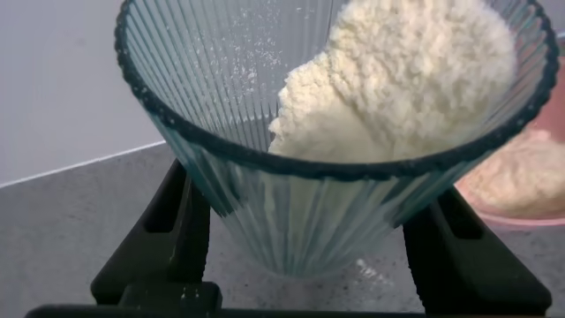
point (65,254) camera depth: 31.8 centimeters.
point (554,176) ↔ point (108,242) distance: 40.1 centimeters.
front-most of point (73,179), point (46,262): Point (46,262).
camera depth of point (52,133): 34.0 centimeters.
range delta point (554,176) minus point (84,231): -13.8 centimeters.
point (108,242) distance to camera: 31.2 centimeters.
